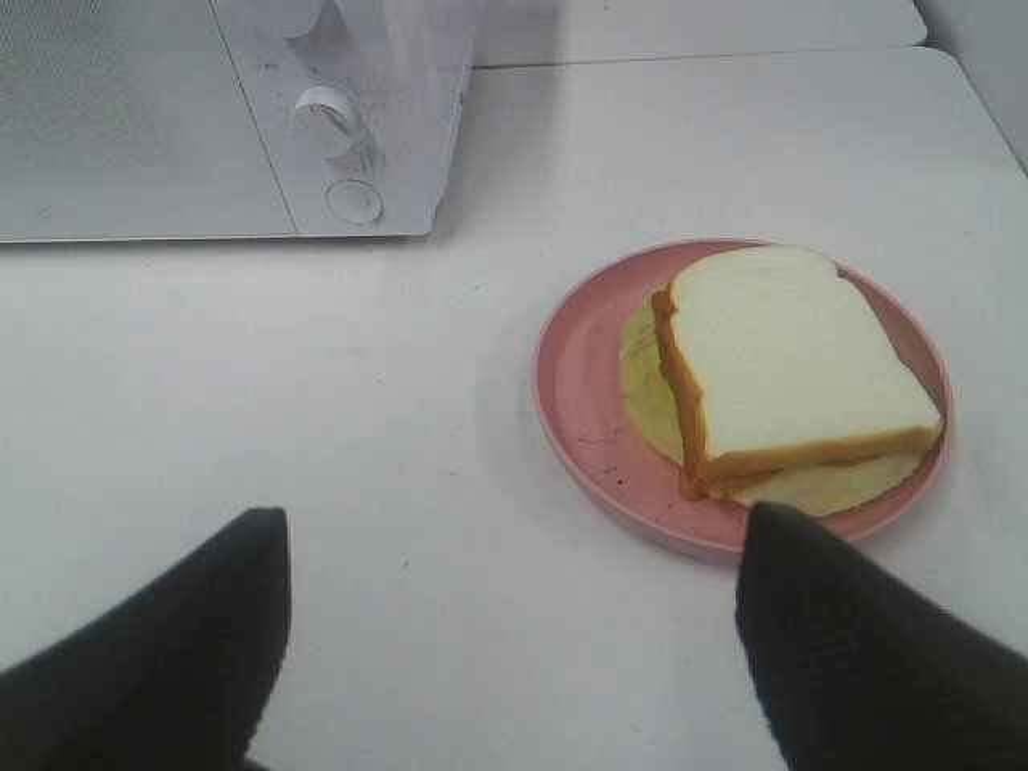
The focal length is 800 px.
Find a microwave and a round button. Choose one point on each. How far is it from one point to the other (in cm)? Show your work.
Microwave: at (163, 119), depth ~ 48.6 cm
Round button: at (355, 201), depth ~ 52.0 cm
Gap across the image ~ 11.6 cm
Depth gap = 52.0 - 48.6 = 3.4 cm
Distance = sqrt(gap across the image**2 + depth gap**2) = sqrt(11.6**2 + 3.4**2) = 12.1 cm
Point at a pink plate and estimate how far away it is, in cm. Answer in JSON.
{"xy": [598, 442], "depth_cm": 42.9}
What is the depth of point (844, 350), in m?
0.393
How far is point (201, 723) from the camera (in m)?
0.088
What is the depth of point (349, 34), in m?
0.434
